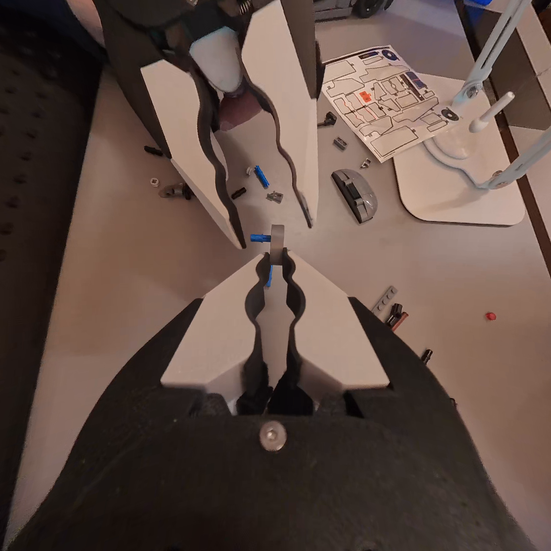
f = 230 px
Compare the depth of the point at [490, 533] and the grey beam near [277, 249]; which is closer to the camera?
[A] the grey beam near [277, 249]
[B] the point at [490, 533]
B
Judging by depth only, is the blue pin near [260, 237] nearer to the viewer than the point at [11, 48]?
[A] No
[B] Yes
B
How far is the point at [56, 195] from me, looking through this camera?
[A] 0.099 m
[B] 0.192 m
B
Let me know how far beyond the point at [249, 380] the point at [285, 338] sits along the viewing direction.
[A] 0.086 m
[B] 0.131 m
B
